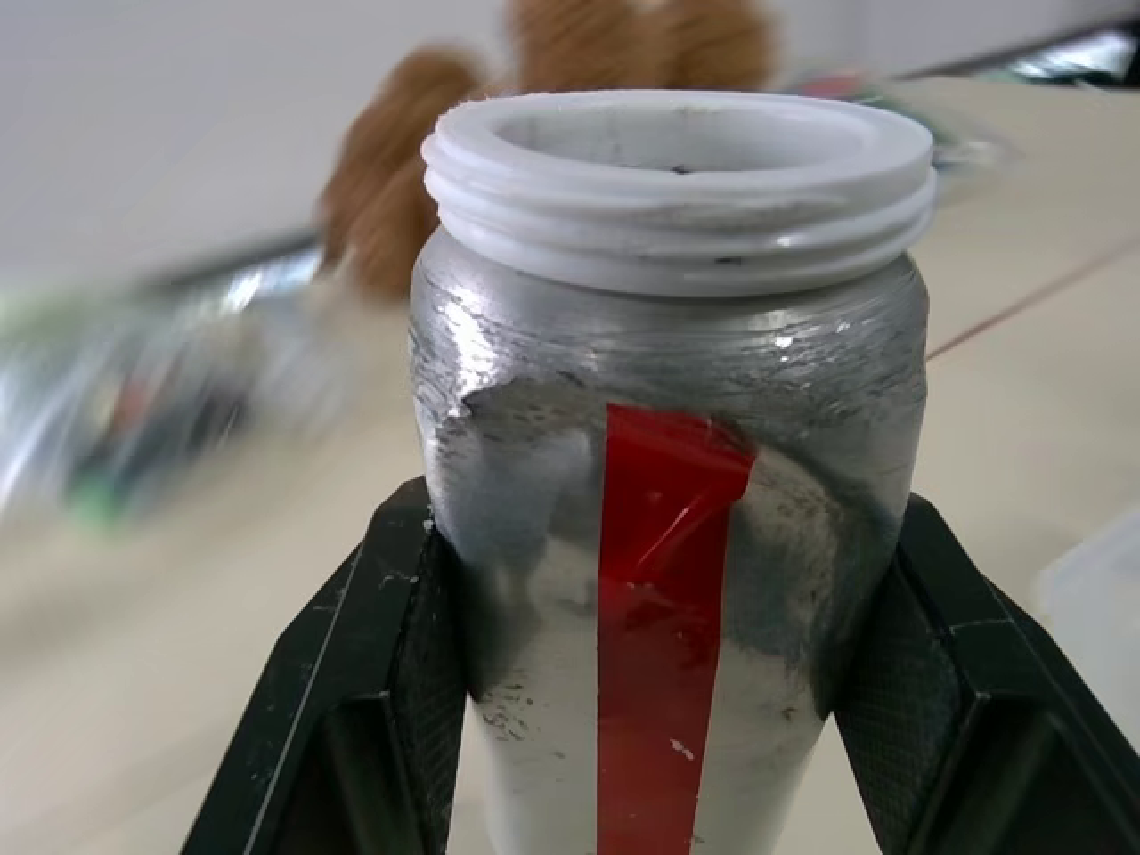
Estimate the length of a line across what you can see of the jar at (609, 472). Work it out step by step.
Physical size ≈ 4.5 cm
Opposite edges: (425, 468), (910, 481)
Size in the image = √((910 − 425)² + (481 − 468)²) = 485 px
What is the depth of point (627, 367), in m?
0.056
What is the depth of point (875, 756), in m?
0.071
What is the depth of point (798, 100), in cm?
7.4
